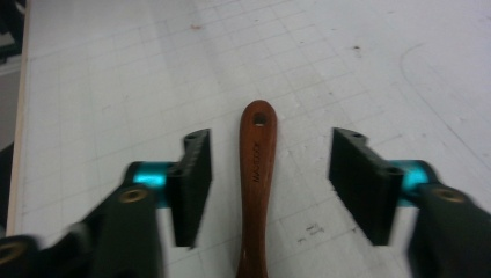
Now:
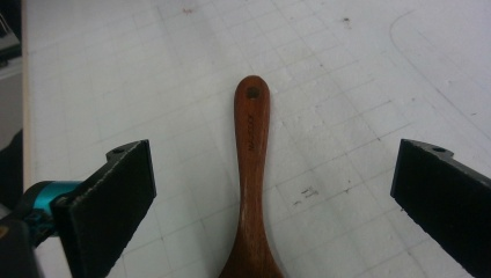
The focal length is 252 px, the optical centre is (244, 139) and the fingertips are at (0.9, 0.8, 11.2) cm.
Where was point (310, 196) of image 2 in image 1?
[316, 233]
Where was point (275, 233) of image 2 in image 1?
[277, 272]
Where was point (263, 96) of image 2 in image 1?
[270, 123]
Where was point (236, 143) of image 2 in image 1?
[240, 171]
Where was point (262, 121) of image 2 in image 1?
[268, 150]
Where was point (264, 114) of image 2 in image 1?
[271, 142]
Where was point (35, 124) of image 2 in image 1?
[28, 135]
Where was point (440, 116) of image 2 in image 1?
[451, 155]
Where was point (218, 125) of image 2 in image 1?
[221, 149]
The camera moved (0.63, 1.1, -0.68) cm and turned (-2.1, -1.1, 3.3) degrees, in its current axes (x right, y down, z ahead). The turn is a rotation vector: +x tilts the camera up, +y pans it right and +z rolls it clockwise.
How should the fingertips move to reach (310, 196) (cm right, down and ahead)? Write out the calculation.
In image 1: (316, 233)
Lens distortion: small
Corrected for the turn = (316, 233) rotated by (2.1, 1.1, -3.3) degrees = (325, 219)
Disparity in y = 219 − 196 = 23 px
Pixels from centre = 219 − 139 = 80 px
Depth = (focal length × move down − pixels from centre × move ahead) ÷ disparity = (252 × 1.1 − 80 × (-0.68)) ÷ 23 = (277.2 − (-54.4)) ÷ 23 = 331.6 ÷ 23 = 14.4 cm
Right of the camera = (x − centre x) × depth ÷ focal length = (310 − 244) × 14.4 ÷ 252 = 3.8 cm
Down from the camera = (y − centre y) × depth ÷ focal length = (196 − 139) × 14.4 ÷ 252 = 3.3 cm
From the fingertips = (right, down, depth) − fingertips = (3.8, 3.3, 14.4) − (0.9, 0.8, 11.2) = (2.9, 2.5, 3.2) cm
Would closing now pinch that exact spot? no
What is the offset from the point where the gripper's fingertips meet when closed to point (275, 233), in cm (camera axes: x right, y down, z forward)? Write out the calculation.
In image 1: (277, 272)
Lens distortion: small
Corrected for the turn = (277, 272) rotated by (2.1, 1.1, -3.3) degrees = (289, 259)
Disparity in y = 259 − 233 = 26 px
Pixels from centre = 259 − 139 = 120 px
Depth = (focal length × move down − pixels from centre × move ahead) ÷ disparity = (252 × 1.1 − 120 × (-0.68)) ÷ 26 = (277.2 − (-81.6)) ÷ 26 = 358.8 ÷ 26 = 13.8 cm
Right of the camera = (x − centre x) × depth ÷ focal length = (275 − 244) × 13.8 ÷ 252 = 1.7 cm
Down from the camera = (y − centre y) × depth ÷ focal length = (233 − 139) × 13.8 ÷ 252 = 5.1 cm
From the fingertips = (right, down, depth) − fingertips = (1.7, 5.1, 13.8) − (0.9, 0.8, 11.2) = (0.8, 4.3, 2.6) cm
Would closing now pinch that exact spot? no
